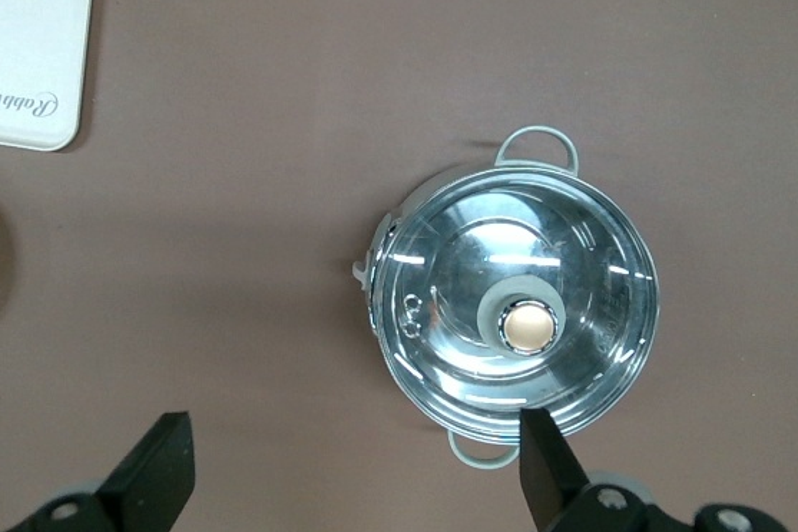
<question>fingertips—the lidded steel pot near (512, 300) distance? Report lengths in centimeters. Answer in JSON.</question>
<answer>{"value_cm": 28.2}</answer>
